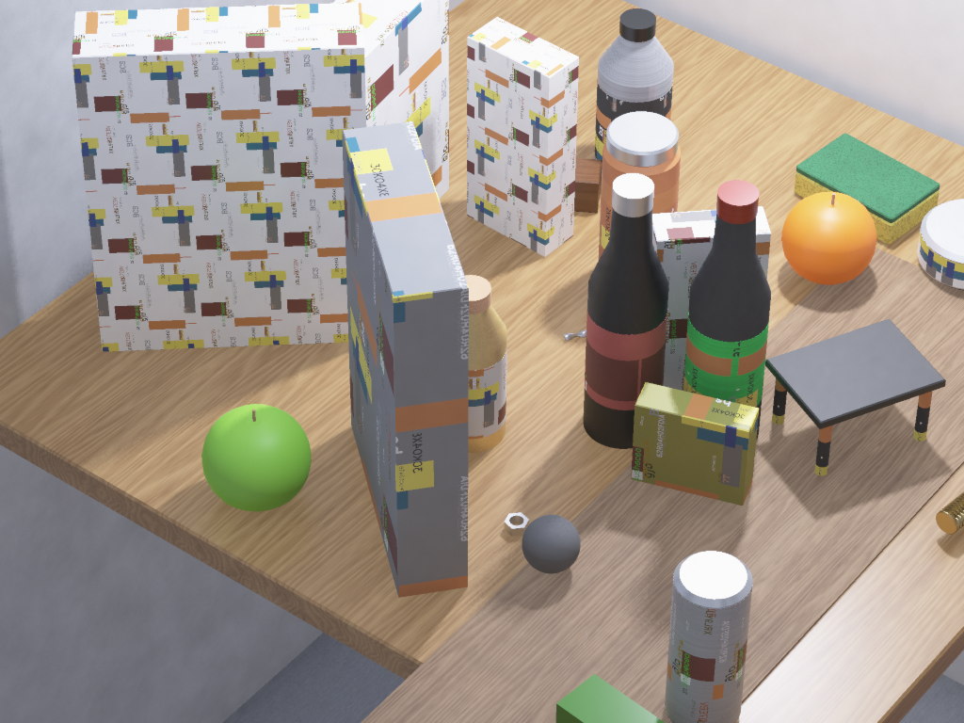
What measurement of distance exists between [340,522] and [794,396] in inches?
13.89

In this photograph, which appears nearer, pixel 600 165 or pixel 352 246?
pixel 352 246

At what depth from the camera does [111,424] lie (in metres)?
2.31

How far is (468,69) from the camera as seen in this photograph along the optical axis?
94.86 inches

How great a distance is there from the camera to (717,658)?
2.02m

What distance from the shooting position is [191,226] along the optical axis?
229.8 cm

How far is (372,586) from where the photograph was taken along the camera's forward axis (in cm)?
218.3

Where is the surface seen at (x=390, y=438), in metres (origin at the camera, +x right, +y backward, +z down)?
(-0.064, -2.098, 0.054)

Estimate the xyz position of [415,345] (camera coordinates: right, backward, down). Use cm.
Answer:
(-4.5, -201.8, -1.0)

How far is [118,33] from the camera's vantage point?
221.1cm

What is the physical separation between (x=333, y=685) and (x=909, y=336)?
2.744 ft

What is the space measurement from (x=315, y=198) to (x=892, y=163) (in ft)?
1.73

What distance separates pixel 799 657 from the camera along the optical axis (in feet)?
6.99

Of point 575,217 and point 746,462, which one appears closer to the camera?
point 746,462

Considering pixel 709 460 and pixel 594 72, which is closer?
pixel 709 460

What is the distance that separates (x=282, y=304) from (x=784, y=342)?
0.40 metres

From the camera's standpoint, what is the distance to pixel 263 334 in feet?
7.79
